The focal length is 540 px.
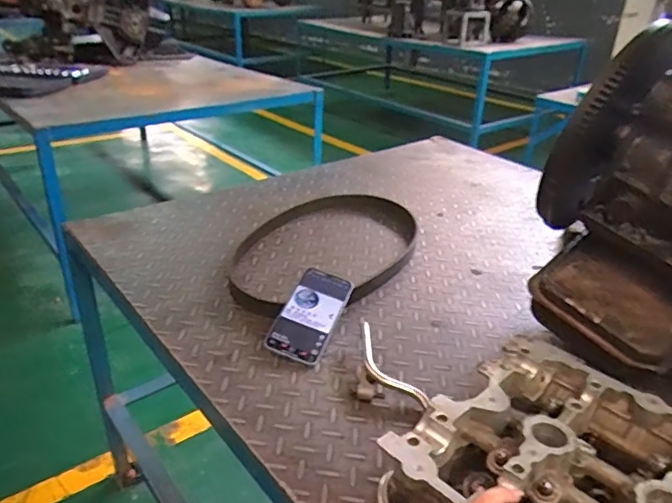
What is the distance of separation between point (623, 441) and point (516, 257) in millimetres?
475

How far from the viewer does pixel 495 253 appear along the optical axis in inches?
37.26

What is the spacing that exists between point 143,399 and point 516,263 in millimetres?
836

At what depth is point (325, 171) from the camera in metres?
1.14

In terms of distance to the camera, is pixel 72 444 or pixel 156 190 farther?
pixel 156 190

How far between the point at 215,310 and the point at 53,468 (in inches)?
33.30

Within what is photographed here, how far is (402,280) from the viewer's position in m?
0.87

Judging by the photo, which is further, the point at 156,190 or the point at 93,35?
the point at 156,190

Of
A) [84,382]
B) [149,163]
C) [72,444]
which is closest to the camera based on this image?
[72,444]

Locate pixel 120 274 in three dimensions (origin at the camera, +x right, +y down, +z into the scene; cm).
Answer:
(-32.9, 3.5, 82.2)

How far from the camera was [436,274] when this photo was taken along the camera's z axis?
2.935ft

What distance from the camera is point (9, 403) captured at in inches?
55.13

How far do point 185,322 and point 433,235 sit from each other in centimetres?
48.6

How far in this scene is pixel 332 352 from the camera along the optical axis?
0.72 m

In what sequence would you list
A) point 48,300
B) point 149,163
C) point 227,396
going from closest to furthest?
point 227,396 < point 48,300 < point 149,163

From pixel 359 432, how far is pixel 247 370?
0.16 metres

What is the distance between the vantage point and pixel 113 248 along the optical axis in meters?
0.87

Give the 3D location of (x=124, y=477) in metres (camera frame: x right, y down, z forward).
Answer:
(-0.481, 0.514, 1.225)

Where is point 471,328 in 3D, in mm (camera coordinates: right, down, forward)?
(193, 110, 772)

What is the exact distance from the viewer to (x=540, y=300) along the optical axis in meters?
0.73

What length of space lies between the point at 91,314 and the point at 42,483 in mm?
486

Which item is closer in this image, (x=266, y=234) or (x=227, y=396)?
(x=227, y=396)

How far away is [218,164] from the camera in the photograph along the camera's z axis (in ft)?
8.70
